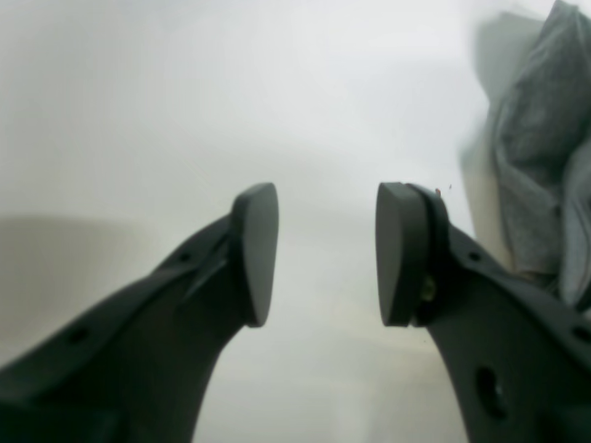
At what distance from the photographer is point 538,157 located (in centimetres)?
21.5

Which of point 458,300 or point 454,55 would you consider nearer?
point 458,300

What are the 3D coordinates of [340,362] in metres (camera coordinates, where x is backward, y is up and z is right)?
(-0.185, -0.079, 0.026)

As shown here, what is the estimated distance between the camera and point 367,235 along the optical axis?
0.641 ft

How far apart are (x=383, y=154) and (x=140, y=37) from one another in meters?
0.144

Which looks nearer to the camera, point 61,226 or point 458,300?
point 458,300

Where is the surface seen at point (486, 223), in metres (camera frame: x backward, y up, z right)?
(-0.214, -0.001, 0.130)

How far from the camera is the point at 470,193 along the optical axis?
0.214 m

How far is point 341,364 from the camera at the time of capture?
0.606 ft

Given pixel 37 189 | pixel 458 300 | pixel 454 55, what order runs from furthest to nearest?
pixel 454 55 > pixel 37 189 > pixel 458 300

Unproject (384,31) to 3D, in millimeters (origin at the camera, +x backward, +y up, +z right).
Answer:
(-214, 125, 58)

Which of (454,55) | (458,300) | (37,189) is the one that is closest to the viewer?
(458,300)

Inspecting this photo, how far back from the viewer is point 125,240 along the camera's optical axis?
0.550 feet

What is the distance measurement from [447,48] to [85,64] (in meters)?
0.217

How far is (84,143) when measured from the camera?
167 mm

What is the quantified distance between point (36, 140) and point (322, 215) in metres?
0.137

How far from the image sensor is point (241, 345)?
0.175 m

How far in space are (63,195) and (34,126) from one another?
33 millimetres

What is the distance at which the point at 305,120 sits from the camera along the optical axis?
0.194 m

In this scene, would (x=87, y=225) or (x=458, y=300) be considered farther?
(x=87, y=225)

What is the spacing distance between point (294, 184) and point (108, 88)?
10.0 centimetres

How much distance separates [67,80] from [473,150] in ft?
0.768

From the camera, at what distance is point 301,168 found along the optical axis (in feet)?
0.626
